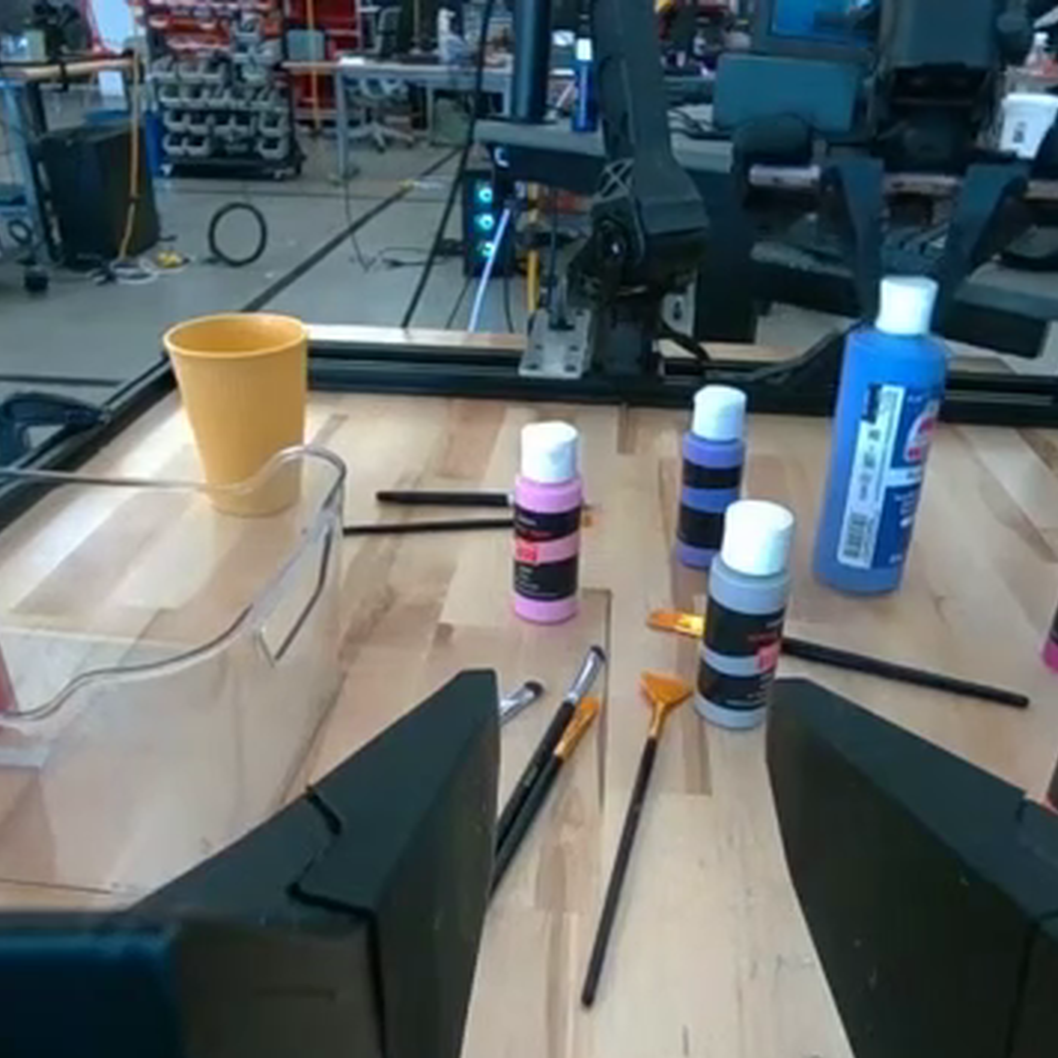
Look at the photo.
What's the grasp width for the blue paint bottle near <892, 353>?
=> A gripper closing on the blue paint bottle near <892, 353> needs an opening of about 1.8 in.
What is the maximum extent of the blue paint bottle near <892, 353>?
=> From one end to the other, the blue paint bottle near <892, 353> is roughly 6.4 in.
